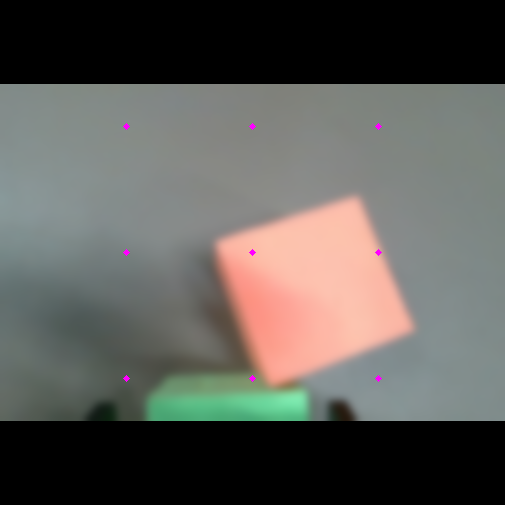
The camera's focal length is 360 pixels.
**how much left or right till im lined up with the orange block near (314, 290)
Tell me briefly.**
37 mm right or so.

